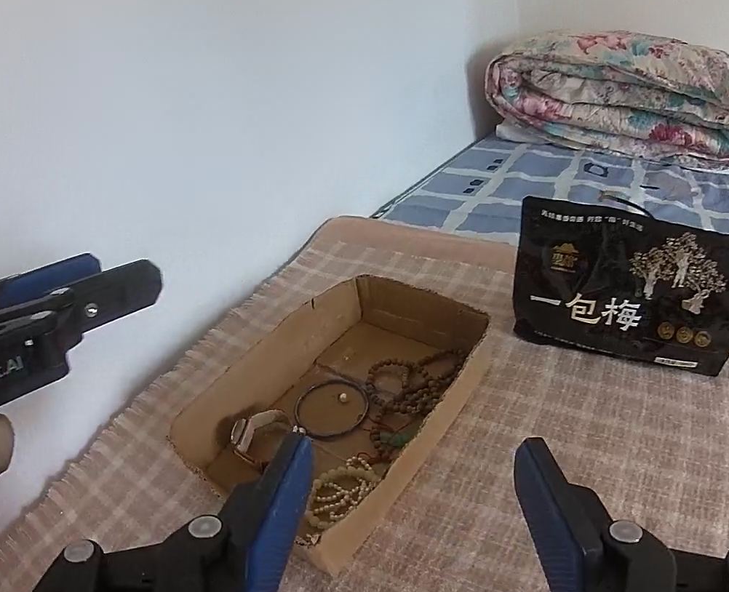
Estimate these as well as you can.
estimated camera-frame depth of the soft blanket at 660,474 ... 28 cm
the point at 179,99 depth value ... 44 cm
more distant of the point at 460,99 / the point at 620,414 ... The point at 460,99
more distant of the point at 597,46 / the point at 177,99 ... The point at 597,46
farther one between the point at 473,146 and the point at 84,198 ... The point at 473,146
